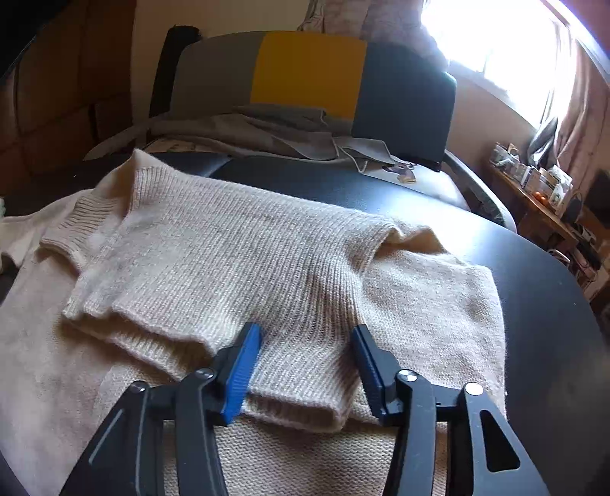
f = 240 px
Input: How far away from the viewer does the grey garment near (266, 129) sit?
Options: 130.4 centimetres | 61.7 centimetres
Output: 61.7 centimetres
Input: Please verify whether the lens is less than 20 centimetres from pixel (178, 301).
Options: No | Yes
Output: Yes
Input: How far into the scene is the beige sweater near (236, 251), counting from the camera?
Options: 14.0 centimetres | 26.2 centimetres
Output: 14.0 centimetres
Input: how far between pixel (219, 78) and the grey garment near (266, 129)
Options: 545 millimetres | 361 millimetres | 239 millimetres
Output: 361 millimetres
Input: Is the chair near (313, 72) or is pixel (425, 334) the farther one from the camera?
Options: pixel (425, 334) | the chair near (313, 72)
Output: the chair near (313, 72)
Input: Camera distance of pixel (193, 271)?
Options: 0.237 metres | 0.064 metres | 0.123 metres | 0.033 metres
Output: 0.123 metres
